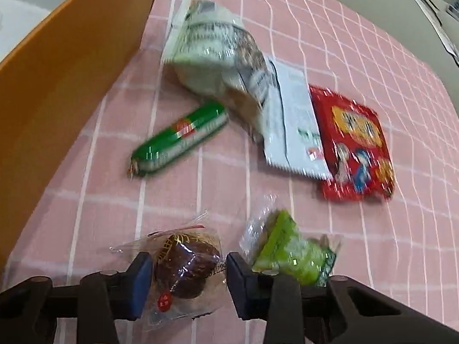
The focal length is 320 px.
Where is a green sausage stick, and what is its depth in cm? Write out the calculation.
Position in the image: (179, 139)
Opposite edges: (167, 126), (185, 153)
Apparent size = √((185 − 167)² + (153 − 126)²) = 32 px
True size ≈ 2.1 cm
Distance from the camera = focal length × true size ÷ apparent size = 320 × 2.1 ÷ 32 = 21.0 cm
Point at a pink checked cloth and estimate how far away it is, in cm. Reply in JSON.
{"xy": [381, 64], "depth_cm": 38.7}
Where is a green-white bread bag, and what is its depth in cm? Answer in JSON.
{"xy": [220, 50], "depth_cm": 18.8}
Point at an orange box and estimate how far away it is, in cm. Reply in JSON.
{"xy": [30, 105], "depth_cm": 10.9}
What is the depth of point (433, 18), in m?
0.696
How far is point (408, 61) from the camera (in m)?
0.441
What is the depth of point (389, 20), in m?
0.505
